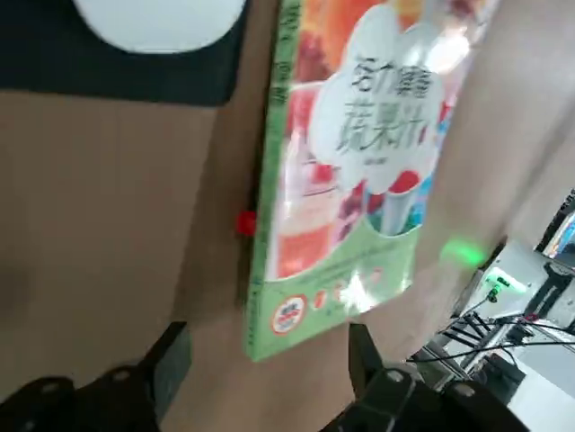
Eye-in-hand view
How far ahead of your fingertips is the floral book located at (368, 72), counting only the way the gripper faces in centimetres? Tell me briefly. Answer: 5.2 cm from the fingertips.
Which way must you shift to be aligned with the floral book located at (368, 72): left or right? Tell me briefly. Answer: The floral book located at (368, 72)? right.
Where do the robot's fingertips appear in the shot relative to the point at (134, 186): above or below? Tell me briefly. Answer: In the shot, the robot's fingertips are below the point at (134, 186).
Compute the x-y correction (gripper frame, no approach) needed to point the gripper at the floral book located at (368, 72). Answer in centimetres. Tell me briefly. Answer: The gripper should go 5.1 cm right and 12.7 cm up.
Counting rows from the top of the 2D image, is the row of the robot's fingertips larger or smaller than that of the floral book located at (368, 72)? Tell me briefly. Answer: The row number is larger for the robot's fingertips.
